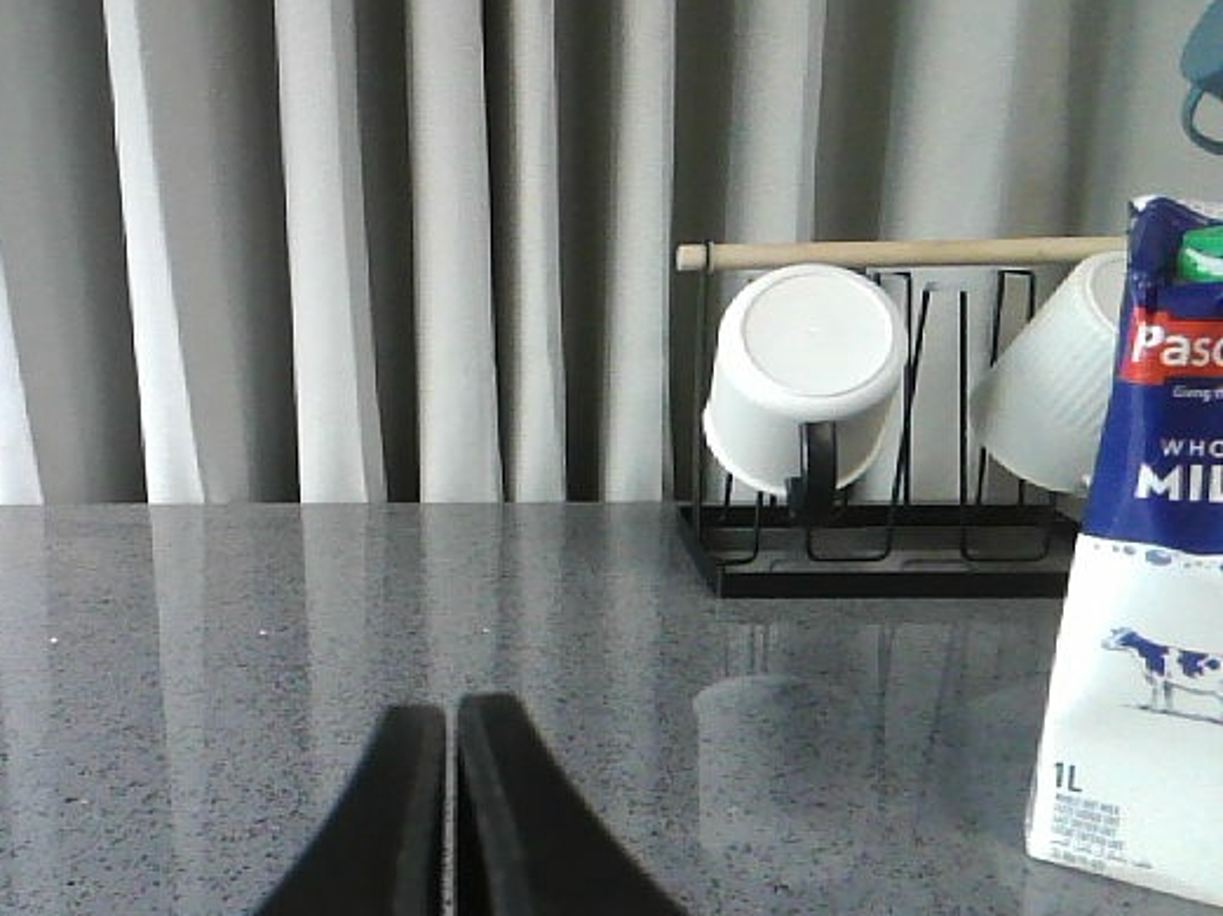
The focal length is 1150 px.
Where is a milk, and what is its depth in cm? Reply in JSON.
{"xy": [1149, 564], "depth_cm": 32.6}
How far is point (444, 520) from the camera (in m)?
0.740
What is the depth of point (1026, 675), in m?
0.504
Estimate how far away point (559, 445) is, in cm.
79.2
